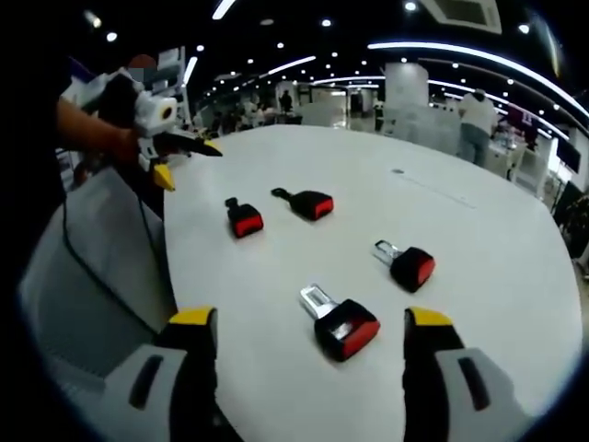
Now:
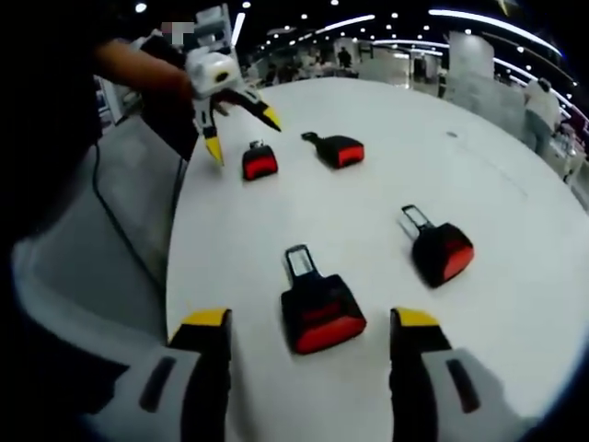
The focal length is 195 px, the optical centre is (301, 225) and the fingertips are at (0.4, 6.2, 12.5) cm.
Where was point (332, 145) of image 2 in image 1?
[307, 201]
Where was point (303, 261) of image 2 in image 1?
[318, 295]
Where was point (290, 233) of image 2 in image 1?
[292, 277]
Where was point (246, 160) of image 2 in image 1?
[233, 220]
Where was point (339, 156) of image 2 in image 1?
[315, 210]
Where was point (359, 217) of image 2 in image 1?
[343, 256]
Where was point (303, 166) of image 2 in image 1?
[282, 220]
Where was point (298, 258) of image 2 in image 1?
[313, 293]
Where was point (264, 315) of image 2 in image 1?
[299, 342]
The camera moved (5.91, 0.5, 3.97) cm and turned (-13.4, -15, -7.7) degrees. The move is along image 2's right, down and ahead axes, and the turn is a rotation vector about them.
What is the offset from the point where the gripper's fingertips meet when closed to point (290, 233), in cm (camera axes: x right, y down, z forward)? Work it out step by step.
Match in image 1: (292, 277)
Lens distortion: small
Without the rotation = (292, 277) rotated by (13.4, 15, 7.7) degrees = (339, 232)
Parallax in x = 339 - 290 = 49 px
Pixels from centre = 339 - 301 = 38 px
Depth = (focal length * move right - pixels from centre * move ahead) / parallax = (195 * 5.91 - 38 * 3.97) / 49 = (1152.45 - 150.86) / 49 = 1001.59 / 49 = 20.4 cm
Right of the camera = (x - centre x) * depth / focal length = (290 - 301) * 20.4 / 195 = -1.2 cm
Down from the camera = (y - centre y) * depth / focal length = (233 - 225) * 20.4 / 195 = 0.8 cm
Offset = (right, down, depth) - fingertips = (-1.2, 0.8, 20.4) - (0.4, 6.2, 12.5) = (-1.6, -5.4, 7.9) cm
Between the fingers? no
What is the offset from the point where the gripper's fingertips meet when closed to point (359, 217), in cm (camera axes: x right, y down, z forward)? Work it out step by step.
Match in image 1: (343, 256)
Lens distortion: small
Without the rotation = (343, 256) rotated by (13.4, 15, 7.7) degrees = (398, 220)
Parallax in x = 398 - 359 = 39 px
Pixels from centre = 398 - 301 = 97 px
Depth = (focal length * move right - pixels from centre * move ahead) / parallax = (195 * 5.91 - 97 * 3.97) / 39 = (1152.45 - 385.09) / 39 = 767.36 / 39 = 19.7 cm
Right of the camera: about 6.1 cm
Down from the camera: about -0.8 cm
Offset = (right, down, depth) - fingertips = (6.1, -0.8, 19.7) - (0.4, 6.2, 12.5) = (5.7, -7.0, 7.2) cm
Between the fingers? no
